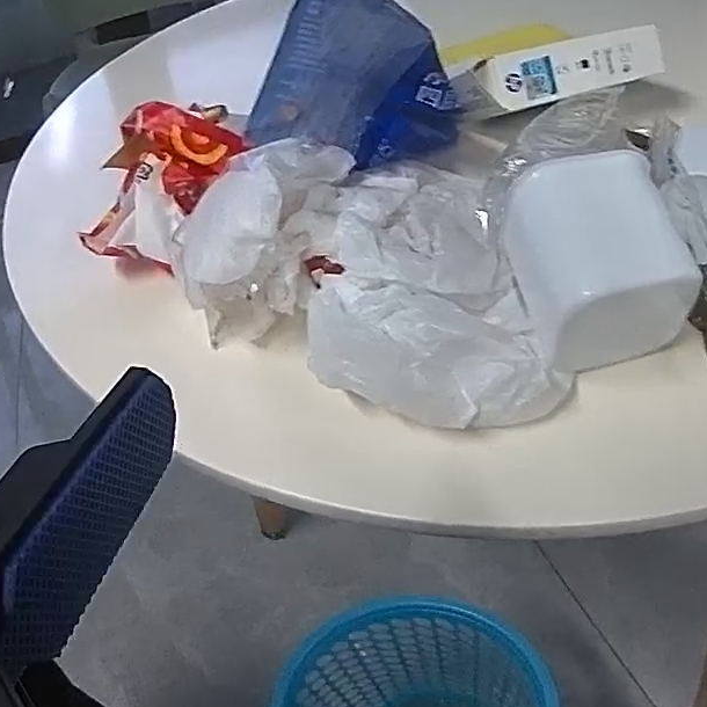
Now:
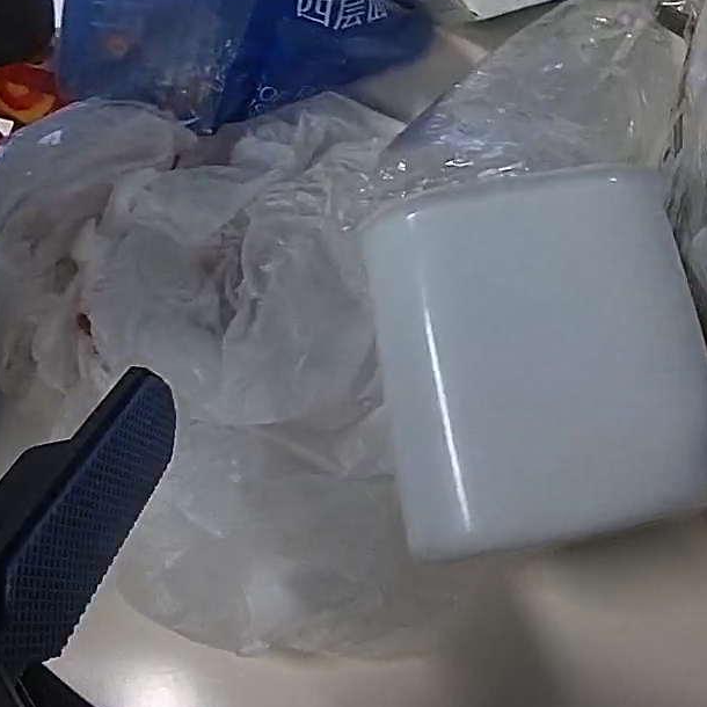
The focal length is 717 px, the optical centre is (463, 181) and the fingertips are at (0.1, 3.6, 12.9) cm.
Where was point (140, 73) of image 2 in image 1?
[303, 131]
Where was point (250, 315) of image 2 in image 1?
[430, 249]
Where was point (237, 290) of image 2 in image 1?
[416, 239]
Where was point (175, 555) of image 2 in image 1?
[403, 361]
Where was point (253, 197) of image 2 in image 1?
[405, 199]
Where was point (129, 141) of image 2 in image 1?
[322, 164]
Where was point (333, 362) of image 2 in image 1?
[479, 271]
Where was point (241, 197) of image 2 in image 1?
[398, 199]
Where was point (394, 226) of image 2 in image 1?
[527, 180]
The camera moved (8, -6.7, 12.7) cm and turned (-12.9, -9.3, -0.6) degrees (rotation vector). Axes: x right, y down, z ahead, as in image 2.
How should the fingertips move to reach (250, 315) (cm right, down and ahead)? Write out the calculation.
Same point in image 1: (430, 249)
Lens distortion: small
With the camera's turn undone = (430, 249) rotated by (12.9, 9.3, 0.6) degrees = (548, 87)
Parallax in x = 548 − 250 = 298 px
Pixels from centre = 548 − 463 = 85 px
Depth = (focal length × move right − pixels from centre × move ahead) / parallax = (717 × 8 − 85 × 12.7) / 298 = (5736 − 1079.5) / 298 = 4656.5 / 298 = 15.6 cm
Right of the camera ≈ -4.8 cm
Down from the camera ≈ 3.1 cm
Offset = (right, down, depth) − fingertips = (-4.8, 3.1, 15.6) − (0.1, 3.6, 12.9) = (-4.9, -0.5, 2.7) cm
Between the fingers? no
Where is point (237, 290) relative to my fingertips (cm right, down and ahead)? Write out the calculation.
Same point in image 1: (416, 239)
Lens distortion: small
With the camera's turn undone = (416, 239) rotated by (12.9, 9.3, 0.6) degrees = (533, 76)
Parallax in x = 533 − 237 = 296 px
Pixels from centre = 533 − 463 = 70 px
Depth = (focal length × move right − pixels from centre × move ahead) / parallax = (717 × 8 − 70 × 12.7) / 296 = (5736 − 889) / 296 = 4847 / 296 = 16.4 cm
Right of the camera ≈ -5.4 cm
Down from the camera ≈ 2.6 cm
Offset = (right, down, depth) − fingertips = (-5.4, 2.6, 16.4) − (0.1, 3.6, 12.9) = (-5.5, -1.0, 3.5) cm
Between the fingers? no
